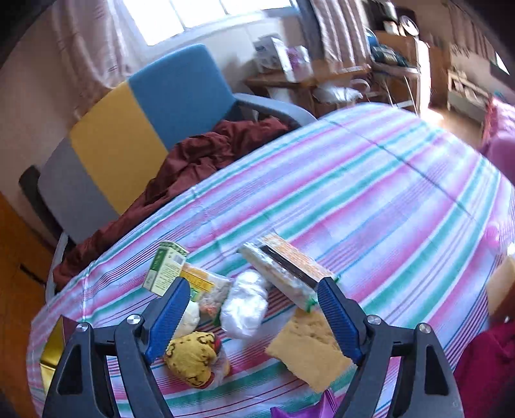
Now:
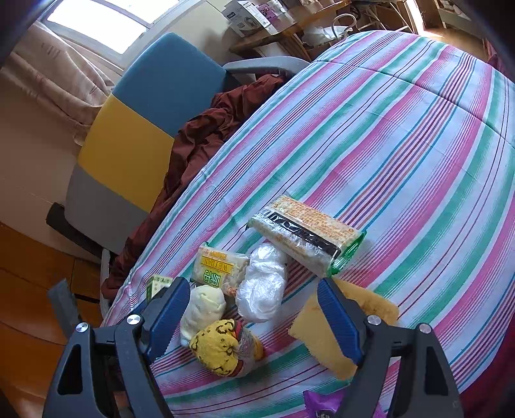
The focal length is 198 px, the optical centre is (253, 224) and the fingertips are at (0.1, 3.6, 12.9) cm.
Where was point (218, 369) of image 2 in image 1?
[192, 378]
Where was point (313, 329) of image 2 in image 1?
[291, 349]
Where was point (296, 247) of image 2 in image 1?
[282, 277]
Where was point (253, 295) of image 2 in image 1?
[240, 312]
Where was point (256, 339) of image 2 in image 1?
[226, 355]
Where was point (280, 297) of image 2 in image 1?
[262, 318]
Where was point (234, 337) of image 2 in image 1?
[213, 349]
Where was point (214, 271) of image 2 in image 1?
[192, 286]
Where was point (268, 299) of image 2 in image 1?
[254, 317]
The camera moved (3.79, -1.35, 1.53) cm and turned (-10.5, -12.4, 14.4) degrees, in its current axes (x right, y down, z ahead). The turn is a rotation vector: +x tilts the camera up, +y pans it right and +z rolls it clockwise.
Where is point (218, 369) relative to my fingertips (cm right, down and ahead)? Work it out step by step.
Match in image 1: (192, 378)
Lens distortion: noticeable, but triangulation still works here
Corrected for the turn = (192, 378) rotated by (10.5, 12.4, -14.4) degrees = (271, 328)
Parallax in x = 271 - 218 = 53 px
Pixels from centre = 271 - 253 = 18 px
Depth = (focal length · move right - pixels from centre · move ahead) / parallax = (198 · 3.79 - 18 · 1.53) / 53 = (750.42 - 27.54) / 53 = 722.88 / 53 = 13.6 cm
Right of the camera ≈ -3.0 cm
Down from the camera ≈ 12.6 cm
Offset = (right, down, depth) - fingertips = (-3.0, 12.6, 13.6) - (0.1, 3.6, 12.9) = (-3.1, 9.0, 0.7) cm
If I closed now, would that point be between the fingertips? no
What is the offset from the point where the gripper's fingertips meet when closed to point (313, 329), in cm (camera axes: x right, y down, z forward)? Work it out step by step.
Match in image 1: (291, 349)
Lens distortion: too large to triangulate
Depth ≈ 12.1 cm
Right of the camera ≈ 4.3 cm
Down from the camera ≈ 7.5 cm
Offset = (right, down, depth) - fingertips = (4.3, 7.5, 12.1) - (0.1, 3.6, 12.9) = (4.2, 3.9, -0.8) cm
If I closed now, would that point be between the fingertips? no
